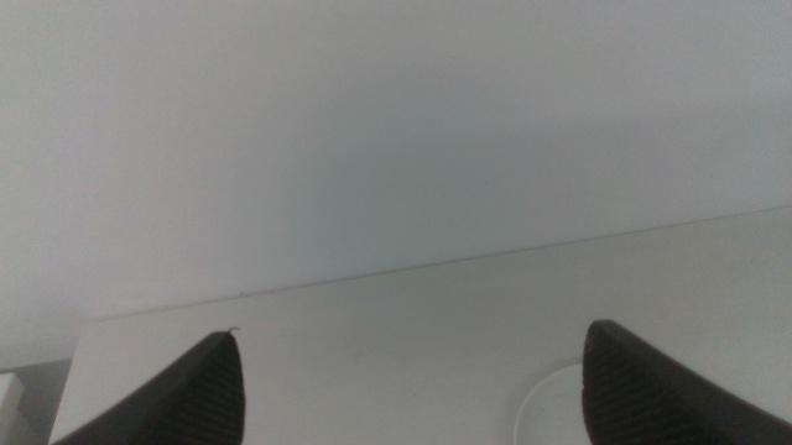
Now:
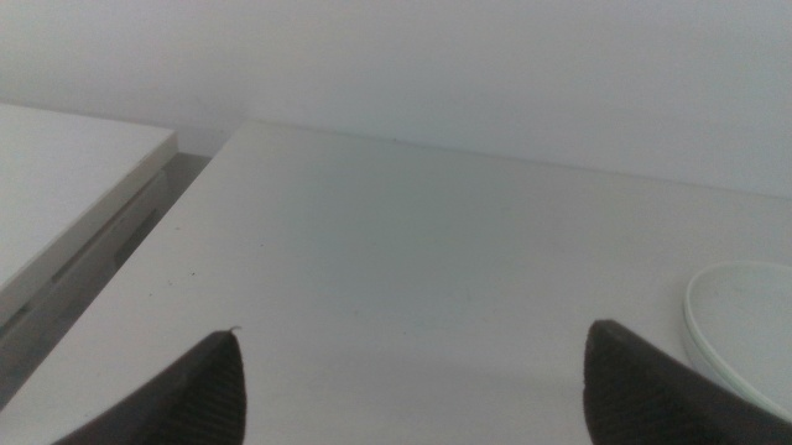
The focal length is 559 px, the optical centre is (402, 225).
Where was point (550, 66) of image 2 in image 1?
[374, 199]
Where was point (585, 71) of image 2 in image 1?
[407, 193]
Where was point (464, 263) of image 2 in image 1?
out of view
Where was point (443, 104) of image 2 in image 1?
[291, 254]
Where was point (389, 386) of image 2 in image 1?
out of view
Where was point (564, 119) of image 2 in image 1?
[404, 232]
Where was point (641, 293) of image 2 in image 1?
[497, 425]
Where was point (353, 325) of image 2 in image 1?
out of view
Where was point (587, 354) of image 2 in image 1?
on the gripper
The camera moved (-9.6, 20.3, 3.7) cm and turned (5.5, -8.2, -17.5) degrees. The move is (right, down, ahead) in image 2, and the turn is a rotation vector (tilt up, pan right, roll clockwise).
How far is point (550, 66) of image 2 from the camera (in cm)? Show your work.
Match in image 1: (374, 199)
Lens distortion: small
With the camera's turn undone = (374, 199) rotated by (-5.5, 8.2, 17.5) degrees = (454, 257)
Parallax in y = 257 - 66 = 191 px
Pixels from centre = 257 - 225 = 32 px
Depth = (focal length × move down - pixels from centre × move ahead) / parallax = (559 × 20.3 - 32 × 3.7) / 191 = (11347.7 - 118.4) / 191 = 11229.3 / 191 = 58.8 cm
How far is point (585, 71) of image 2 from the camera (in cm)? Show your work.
Match in image 1: (407, 193)
Lens distortion: small
With the camera's turn undone = (407, 193) rotated by (-5.5, 8.2, 17.5) degrees = (488, 261)
Parallax in y = 261 - 71 = 190 px
Pixels from centre = 261 - 225 = 36 px
Depth = (focal length × move down - pixels from centre × move ahead) / parallax = (559 × 20.3 - 36 × 3.7) / 190 = (11347.7 - 133.2) / 190 = 11214.5 / 190 = 59.0 cm
